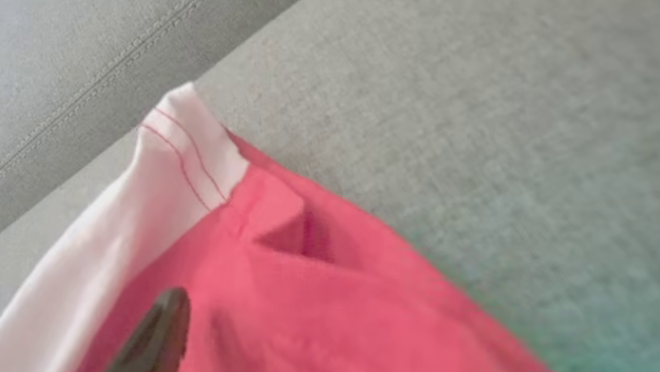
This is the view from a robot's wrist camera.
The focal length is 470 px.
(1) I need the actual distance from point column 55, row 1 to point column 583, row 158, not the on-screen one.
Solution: About 42.2 cm.
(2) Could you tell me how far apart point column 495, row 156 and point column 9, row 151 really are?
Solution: Close to 39.2 cm.
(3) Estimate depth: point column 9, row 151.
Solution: Estimated at 36.1 cm.
